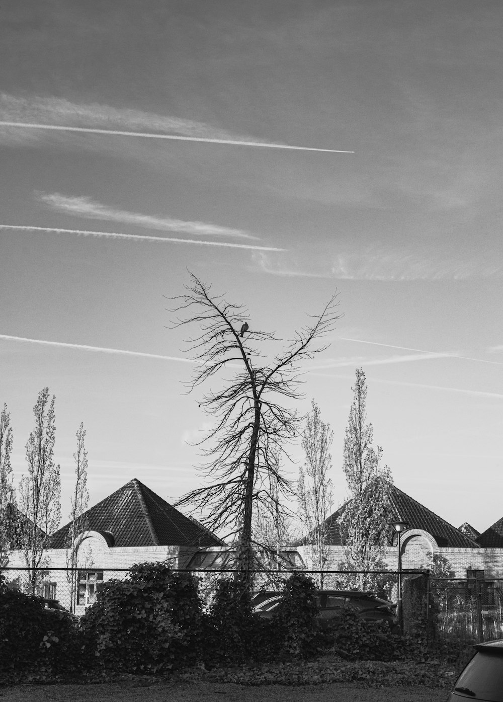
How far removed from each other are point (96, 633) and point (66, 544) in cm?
3077

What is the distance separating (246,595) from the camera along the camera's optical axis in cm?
1435

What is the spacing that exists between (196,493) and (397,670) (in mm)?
5999

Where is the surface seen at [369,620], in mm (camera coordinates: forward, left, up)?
(15938, -2738, -6258)

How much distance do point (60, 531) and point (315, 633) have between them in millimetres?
32437

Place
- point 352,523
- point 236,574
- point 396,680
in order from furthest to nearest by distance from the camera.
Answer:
point 352,523
point 236,574
point 396,680

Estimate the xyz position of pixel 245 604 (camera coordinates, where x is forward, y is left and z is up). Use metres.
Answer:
(14.27, 0.12, -5.27)

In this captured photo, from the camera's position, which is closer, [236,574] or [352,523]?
[236,574]

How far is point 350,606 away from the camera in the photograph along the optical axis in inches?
599

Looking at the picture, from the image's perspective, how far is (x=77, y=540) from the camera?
1609 inches

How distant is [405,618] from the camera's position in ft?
52.4

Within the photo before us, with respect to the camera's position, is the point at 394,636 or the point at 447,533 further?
the point at 447,533

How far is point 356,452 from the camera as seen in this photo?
38.6 meters

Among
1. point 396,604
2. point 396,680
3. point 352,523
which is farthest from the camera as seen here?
point 352,523

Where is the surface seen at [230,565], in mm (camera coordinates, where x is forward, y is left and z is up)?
(15852, 493, -4958)

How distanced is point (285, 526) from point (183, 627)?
16.2 feet

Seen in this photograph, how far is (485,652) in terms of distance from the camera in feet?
18.6

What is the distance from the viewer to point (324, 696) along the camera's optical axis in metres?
11.1

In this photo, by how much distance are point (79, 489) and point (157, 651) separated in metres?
30.5

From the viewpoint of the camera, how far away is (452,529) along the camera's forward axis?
42.7 metres

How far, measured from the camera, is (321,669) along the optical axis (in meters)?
13.2

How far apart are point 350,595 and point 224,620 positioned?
15.5 feet

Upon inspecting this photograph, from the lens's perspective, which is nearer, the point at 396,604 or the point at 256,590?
the point at 256,590
